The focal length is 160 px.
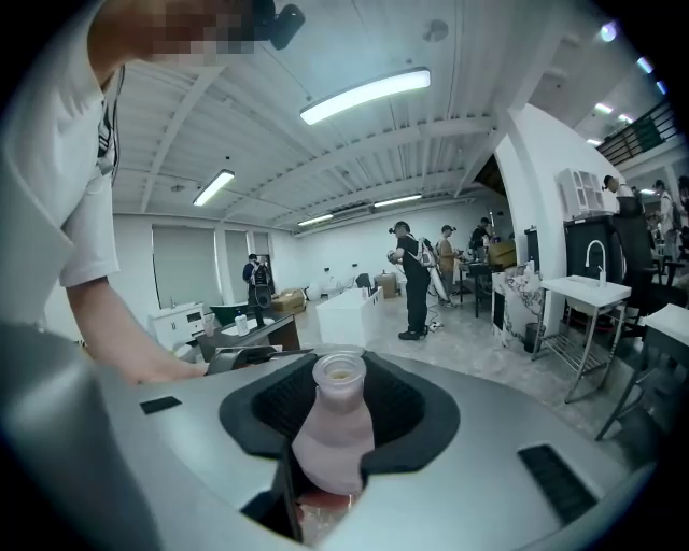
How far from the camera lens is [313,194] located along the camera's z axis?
373.3 centimetres

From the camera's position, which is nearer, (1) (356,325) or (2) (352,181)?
(1) (356,325)

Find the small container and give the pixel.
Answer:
(336,437)

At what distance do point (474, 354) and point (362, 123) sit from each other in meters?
3.117

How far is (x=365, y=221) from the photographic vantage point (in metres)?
4.964

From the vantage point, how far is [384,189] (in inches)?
143.14

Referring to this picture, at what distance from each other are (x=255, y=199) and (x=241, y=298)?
2.716 metres

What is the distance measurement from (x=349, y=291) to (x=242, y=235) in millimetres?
3577

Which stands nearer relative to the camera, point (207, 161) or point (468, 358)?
point (468, 358)

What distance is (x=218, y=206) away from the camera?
3.121m

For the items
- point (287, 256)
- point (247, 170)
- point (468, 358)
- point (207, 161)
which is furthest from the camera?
point (287, 256)

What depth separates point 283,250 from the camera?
5566 millimetres

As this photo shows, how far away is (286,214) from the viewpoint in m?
4.784

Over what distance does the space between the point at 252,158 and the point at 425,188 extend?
13.193 ft

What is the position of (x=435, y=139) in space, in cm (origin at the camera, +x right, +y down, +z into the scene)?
(148.9, -213.5, 195.0)

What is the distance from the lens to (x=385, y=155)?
244.3 centimetres

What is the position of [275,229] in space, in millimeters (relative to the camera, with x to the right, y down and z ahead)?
(-2337, -1504, 5340)

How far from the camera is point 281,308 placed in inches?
157.19
